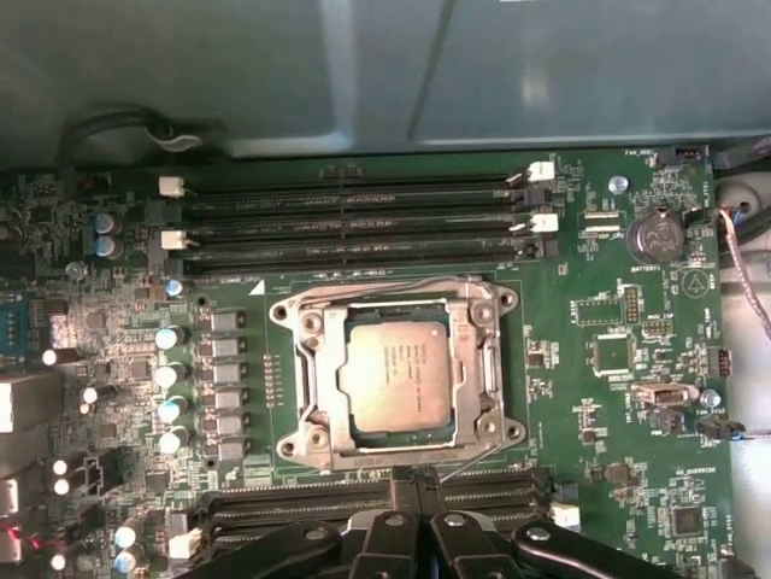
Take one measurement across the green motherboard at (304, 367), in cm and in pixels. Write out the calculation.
Real span ≈ 28.1 cm
Endpoints: (57, 370), (729, 362)
Span in pixels = √((729 - 57)² + (370 - 362)²) = 672 px
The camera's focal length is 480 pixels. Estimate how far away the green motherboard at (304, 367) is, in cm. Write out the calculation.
Depth = focal length · real span / span in pixels = 480 · 28.1 / 672 = 20.1 cm
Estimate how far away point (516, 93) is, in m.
0.151
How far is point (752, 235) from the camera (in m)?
0.221
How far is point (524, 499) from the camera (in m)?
0.195
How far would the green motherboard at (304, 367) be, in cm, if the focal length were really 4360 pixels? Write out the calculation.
Depth = focal length · real span / span in pixels = 4360 · 28.1 / 672 = 182.3 cm
